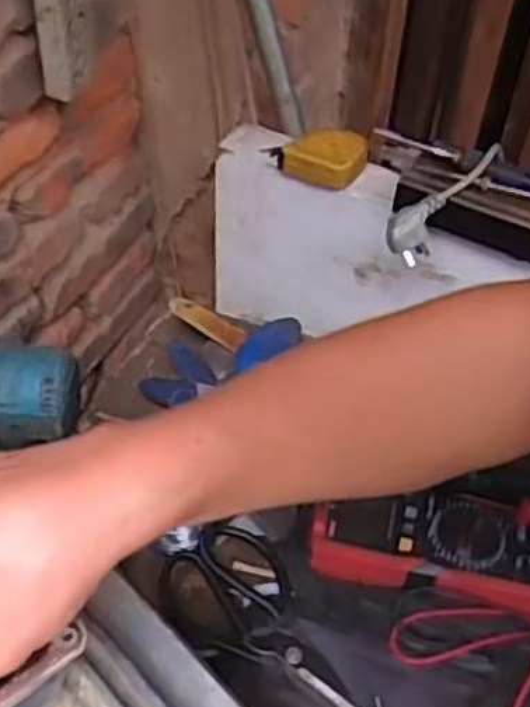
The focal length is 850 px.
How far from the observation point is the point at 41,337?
100.1 cm

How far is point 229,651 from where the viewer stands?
623 mm

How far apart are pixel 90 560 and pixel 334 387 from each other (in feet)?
0.393

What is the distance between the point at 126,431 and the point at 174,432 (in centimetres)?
1.8

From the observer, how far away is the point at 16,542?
0.286 m

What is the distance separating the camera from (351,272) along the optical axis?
86.8cm

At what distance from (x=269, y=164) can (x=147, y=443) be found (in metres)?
0.601

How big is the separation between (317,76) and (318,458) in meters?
0.851

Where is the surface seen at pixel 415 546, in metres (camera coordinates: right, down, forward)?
(0.111, 0.143, 0.629)

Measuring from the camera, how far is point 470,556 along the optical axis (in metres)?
0.621

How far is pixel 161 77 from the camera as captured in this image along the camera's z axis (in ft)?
3.286

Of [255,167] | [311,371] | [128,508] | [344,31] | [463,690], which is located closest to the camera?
[128,508]

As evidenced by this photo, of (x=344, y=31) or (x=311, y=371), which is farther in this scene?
(x=344, y=31)

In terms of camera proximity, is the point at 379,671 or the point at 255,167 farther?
the point at 255,167

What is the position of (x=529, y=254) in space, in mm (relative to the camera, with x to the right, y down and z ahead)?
(227, -84, 750)

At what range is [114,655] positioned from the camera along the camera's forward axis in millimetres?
408

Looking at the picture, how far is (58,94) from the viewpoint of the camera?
0.794m

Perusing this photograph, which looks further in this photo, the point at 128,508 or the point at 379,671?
the point at 379,671

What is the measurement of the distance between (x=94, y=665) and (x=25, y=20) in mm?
608

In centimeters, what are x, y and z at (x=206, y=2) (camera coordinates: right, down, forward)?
(-6.4, -37.9, 92.8)

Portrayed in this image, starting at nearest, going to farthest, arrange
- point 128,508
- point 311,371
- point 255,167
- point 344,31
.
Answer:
point 128,508 < point 311,371 < point 255,167 < point 344,31

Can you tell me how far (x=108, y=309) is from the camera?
112.6 cm

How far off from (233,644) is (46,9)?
1.803 feet
